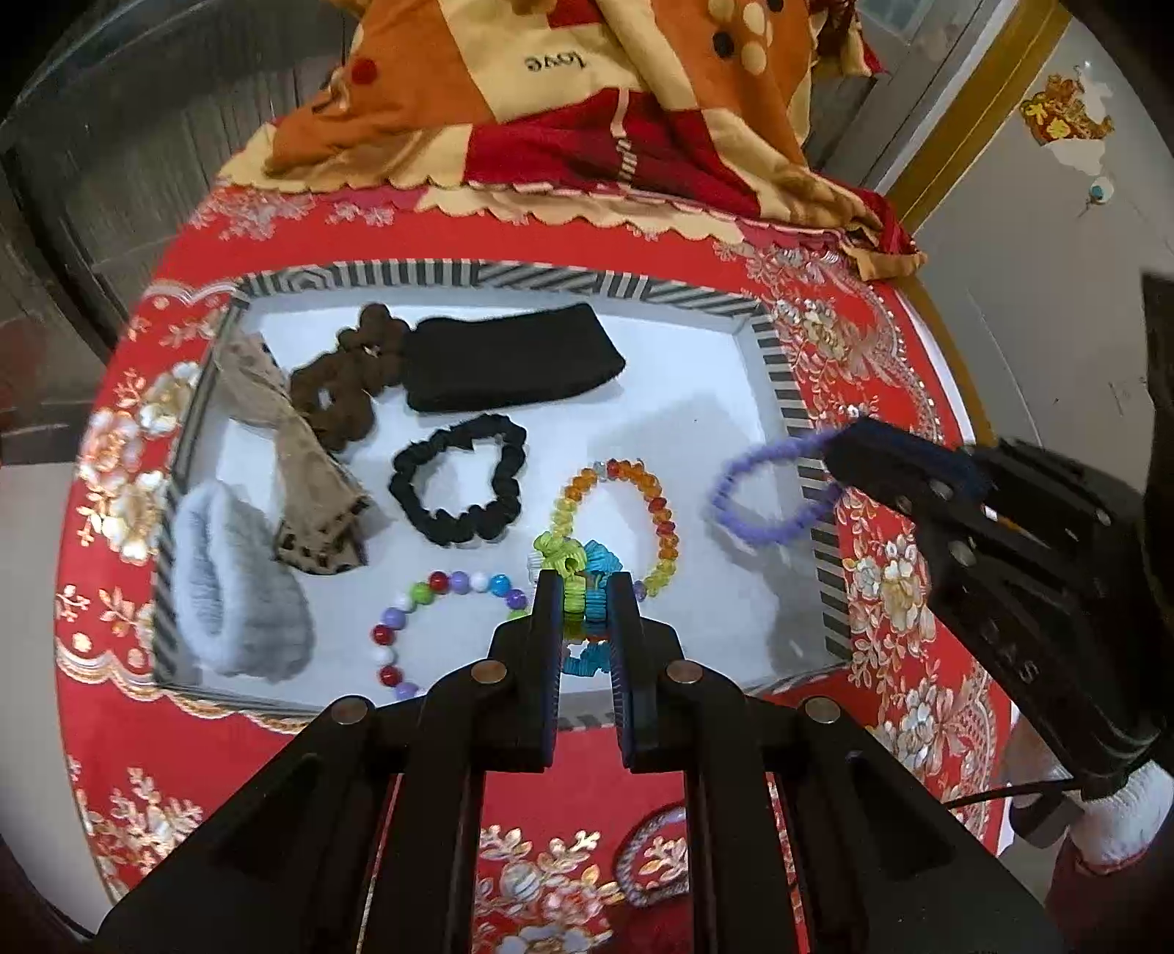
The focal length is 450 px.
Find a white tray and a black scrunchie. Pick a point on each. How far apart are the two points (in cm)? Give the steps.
White tray: at (695, 395), depth: about 26.4 cm
Black scrunchie: at (486, 521), depth: about 20.1 cm
Gap in the image plane: about 13.1 cm
Depth gap = 26.4 - 20.1 = 6.3 cm
Distance = sqrt(gap in the image plane^2 + depth gap^2) = sqrt(13.1^2 + 6.3^2) = 14.5 cm
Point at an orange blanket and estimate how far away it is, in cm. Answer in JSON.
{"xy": [617, 104], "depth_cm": 31.8}
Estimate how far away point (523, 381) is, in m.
0.215
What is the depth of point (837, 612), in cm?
19.8
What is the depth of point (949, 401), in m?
0.347
